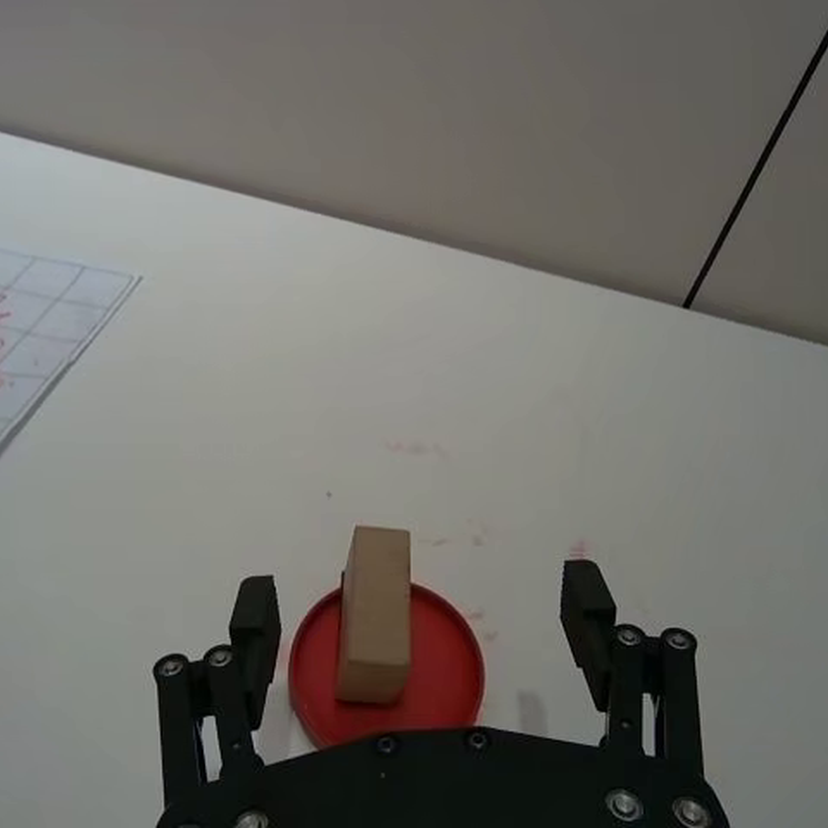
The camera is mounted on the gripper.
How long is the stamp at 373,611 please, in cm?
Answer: 5.5 centimetres.
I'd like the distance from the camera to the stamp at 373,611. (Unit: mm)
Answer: 211 millimetres.
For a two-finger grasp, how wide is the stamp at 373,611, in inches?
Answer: 0.8 inches.
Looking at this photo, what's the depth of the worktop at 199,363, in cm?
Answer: 31.8 centimetres.
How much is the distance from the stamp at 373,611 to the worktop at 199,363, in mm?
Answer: 162 millimetres.
